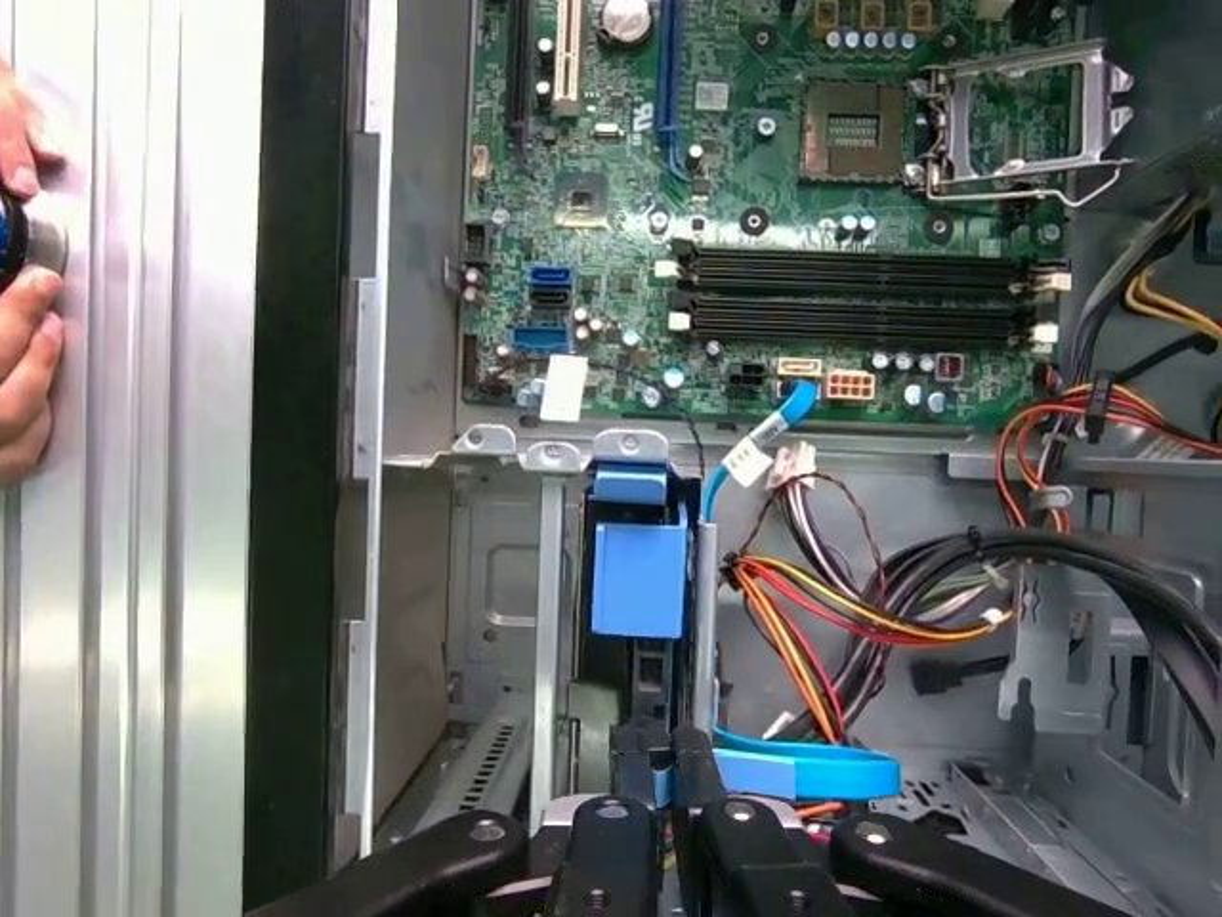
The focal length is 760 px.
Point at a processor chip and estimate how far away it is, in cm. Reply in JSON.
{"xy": [854, 119], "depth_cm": 30.6}
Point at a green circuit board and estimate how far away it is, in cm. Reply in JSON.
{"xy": [583, 195], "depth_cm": 31.3}
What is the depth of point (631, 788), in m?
0.131
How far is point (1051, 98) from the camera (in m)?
0.301
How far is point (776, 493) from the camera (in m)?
0.312
